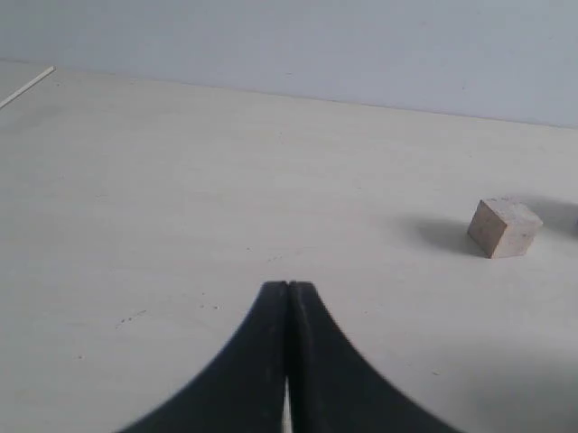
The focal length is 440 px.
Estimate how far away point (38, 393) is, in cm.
26.6
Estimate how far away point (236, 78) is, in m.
0.65
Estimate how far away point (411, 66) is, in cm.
62.6
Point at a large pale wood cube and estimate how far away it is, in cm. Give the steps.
Position in the image: (504, 227)
Opposite edges: (487, 254), (517, 202)
Size in the image = sqrt((517 - 487)**2 + (254 - 202)**2) = 60 px
Real size ~ 5.5 cm
Distance = focal length * real size / size in the image = 440 * 5.5 / 60 = 40.3 cm
